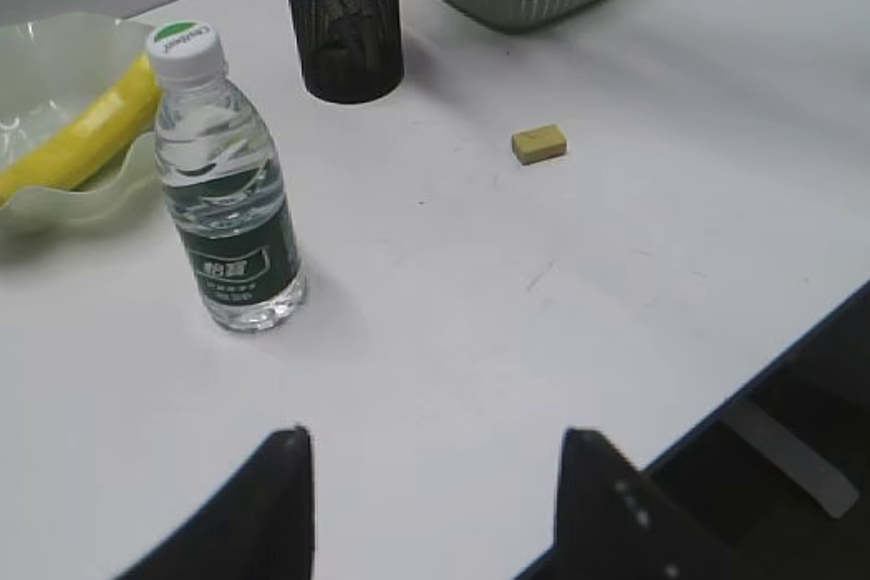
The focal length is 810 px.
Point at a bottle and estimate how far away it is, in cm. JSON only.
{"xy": [217, 156], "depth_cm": 36.9}
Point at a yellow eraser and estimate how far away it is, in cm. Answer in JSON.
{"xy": [537, 145], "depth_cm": 53.6}
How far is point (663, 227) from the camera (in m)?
0.493
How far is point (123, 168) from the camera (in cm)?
49.3
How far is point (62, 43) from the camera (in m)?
0.587
